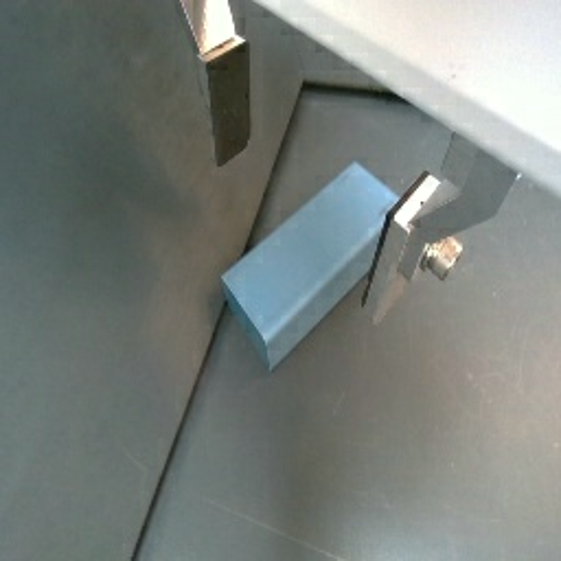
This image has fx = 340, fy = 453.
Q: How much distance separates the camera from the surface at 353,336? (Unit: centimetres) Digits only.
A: 18.6
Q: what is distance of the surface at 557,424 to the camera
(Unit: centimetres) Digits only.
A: 15.6
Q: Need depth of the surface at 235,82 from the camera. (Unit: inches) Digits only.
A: 6.2
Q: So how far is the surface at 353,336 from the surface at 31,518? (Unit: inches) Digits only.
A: 5.9
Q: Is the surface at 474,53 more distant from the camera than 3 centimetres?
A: Yes.
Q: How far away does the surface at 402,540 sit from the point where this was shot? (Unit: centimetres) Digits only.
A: 14.1
